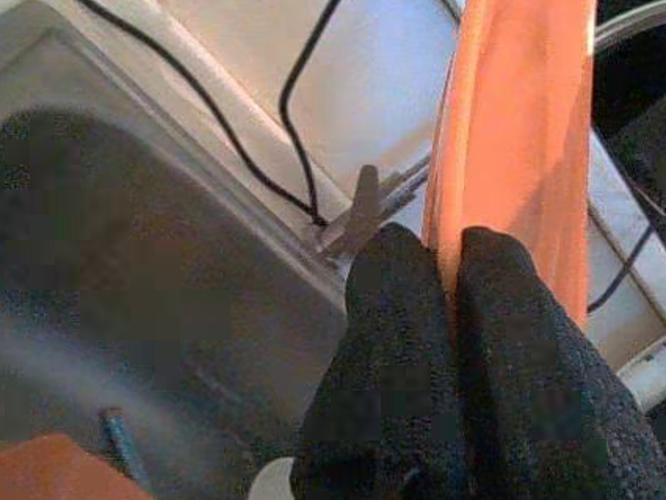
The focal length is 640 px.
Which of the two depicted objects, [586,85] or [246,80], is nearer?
[586,85]

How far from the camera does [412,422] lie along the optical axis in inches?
2.45

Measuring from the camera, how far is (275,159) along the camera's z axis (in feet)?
1.647

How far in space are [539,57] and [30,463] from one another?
28.6cm

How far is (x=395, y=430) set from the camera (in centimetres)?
6.2

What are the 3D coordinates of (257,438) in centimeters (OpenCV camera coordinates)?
(-5.9, 14.9, 52.0)

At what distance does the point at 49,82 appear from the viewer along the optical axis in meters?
0.324

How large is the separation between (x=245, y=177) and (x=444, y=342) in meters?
0.428

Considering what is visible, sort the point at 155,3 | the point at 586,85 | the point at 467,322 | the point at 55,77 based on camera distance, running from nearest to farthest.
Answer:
the point at 467,322 < the point at 586,85 < the point at 55,77 < the point at 155,3

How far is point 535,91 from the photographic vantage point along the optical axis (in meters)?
0.196

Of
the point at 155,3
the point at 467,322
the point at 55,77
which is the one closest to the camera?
the point at 467,322

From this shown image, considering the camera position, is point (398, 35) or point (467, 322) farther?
point (398, 35)

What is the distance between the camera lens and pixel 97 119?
0.349m

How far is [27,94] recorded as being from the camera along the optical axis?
0.302 meters

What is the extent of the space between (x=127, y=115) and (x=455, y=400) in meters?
0.352

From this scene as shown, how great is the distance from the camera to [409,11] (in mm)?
474

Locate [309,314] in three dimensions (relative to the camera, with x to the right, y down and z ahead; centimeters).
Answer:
(-1.7, 4.8, 48.1)

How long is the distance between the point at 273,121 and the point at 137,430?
24.9 centimetres

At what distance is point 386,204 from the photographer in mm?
486

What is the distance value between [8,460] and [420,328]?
0.300 meters

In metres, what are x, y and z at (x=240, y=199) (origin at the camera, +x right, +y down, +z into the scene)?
(-0.063, -0.035, 0.444)

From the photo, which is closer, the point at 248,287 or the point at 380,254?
the point at 380,254

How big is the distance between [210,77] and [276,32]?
2.36 inches
